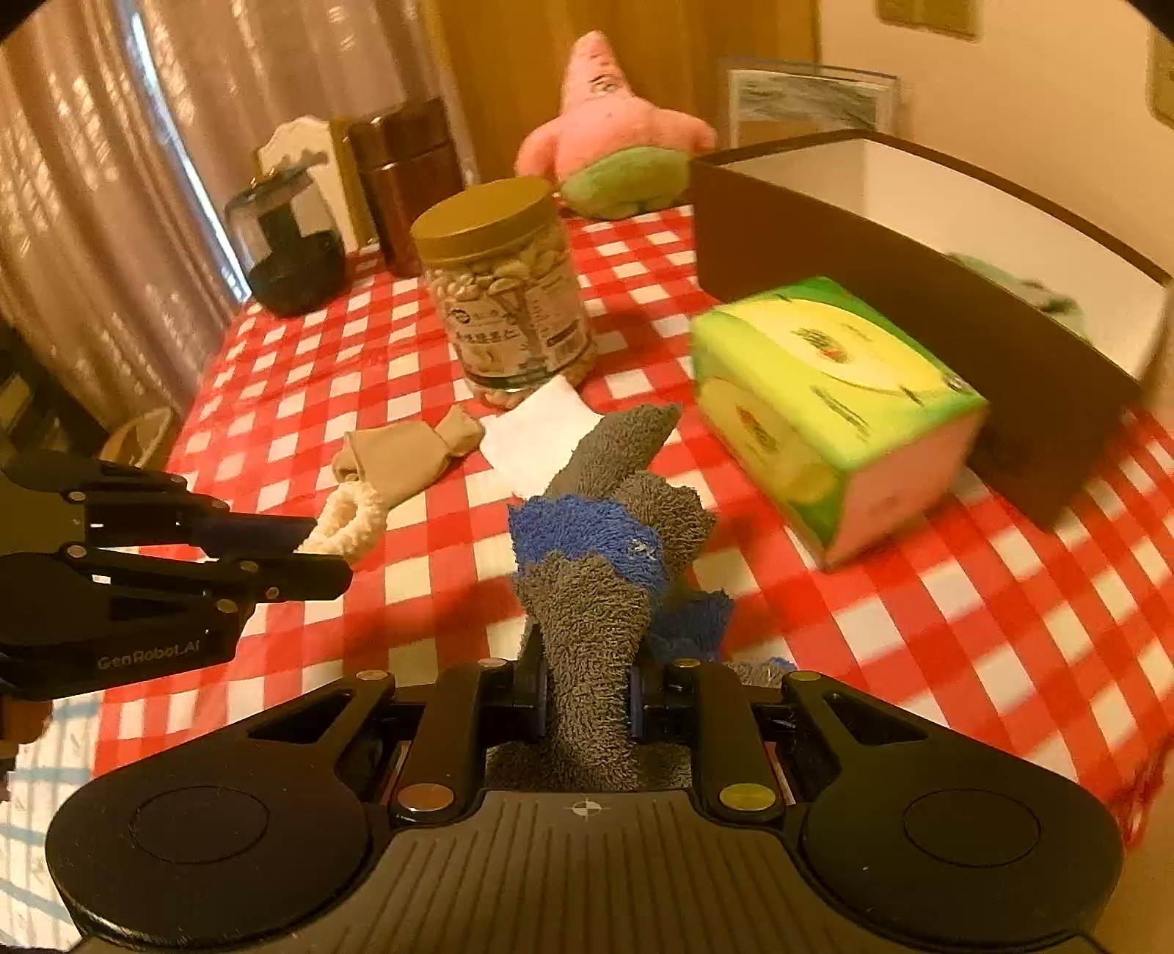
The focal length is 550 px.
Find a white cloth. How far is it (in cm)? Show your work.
Position in the image: (527, 442)
Edges: (497, 471), (578, 394)
Span in the image = sqrt((578 - 497)^2 + (471 - 394)^2) = 112 px
Physical span: about 7.3 cm
Depth = focal length * physical span / span in the image = 550 * 7.3 / 112 = 35.8 cm
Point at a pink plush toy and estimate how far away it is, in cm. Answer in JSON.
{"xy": [617, 153], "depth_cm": 48.7}
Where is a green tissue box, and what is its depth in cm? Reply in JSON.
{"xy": [850, 425], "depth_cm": 20.3}
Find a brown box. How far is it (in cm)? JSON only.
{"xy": [902, 223], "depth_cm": 43.3}
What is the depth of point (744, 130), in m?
0.521
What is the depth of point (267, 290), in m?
0.509
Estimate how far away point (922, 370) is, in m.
0.215
